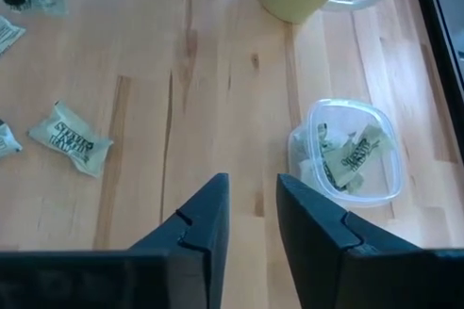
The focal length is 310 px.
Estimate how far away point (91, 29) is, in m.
0.261
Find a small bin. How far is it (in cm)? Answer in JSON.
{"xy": [346, 115], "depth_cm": 25.9}
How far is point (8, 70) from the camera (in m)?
0.226
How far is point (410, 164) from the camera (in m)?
0.338
